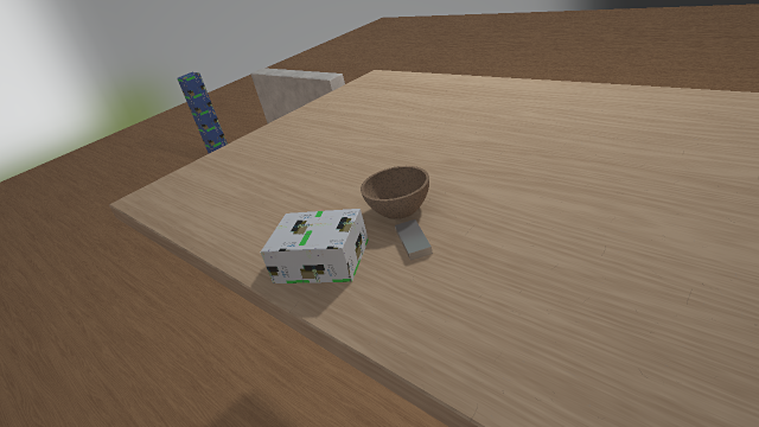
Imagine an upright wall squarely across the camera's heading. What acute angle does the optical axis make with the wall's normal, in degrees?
Roughly 30 deg
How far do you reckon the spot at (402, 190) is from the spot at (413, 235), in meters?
Roughly 0.11 meters
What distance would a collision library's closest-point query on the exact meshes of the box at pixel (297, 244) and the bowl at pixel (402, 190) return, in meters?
Roughly 0.03 meters
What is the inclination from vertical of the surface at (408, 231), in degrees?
Roughly 90 deg
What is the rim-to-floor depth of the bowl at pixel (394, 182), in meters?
Roughly 0.03 meters
